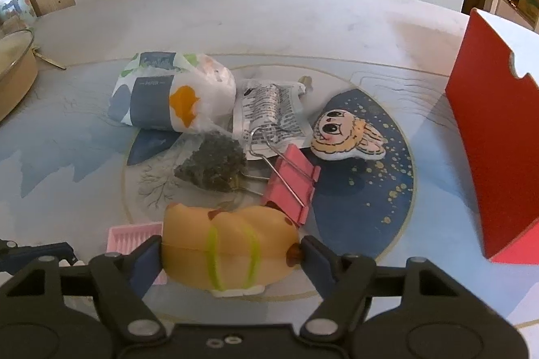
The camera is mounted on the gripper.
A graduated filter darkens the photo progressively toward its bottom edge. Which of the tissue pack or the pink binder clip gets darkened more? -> the pink binder clip
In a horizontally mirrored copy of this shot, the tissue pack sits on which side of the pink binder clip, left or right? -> right
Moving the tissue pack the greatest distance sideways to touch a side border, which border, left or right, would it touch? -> right
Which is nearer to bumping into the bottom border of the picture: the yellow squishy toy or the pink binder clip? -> the yellow squishy toy
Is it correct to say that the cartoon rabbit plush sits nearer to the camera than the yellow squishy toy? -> no
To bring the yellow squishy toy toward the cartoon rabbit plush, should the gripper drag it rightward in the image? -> yes
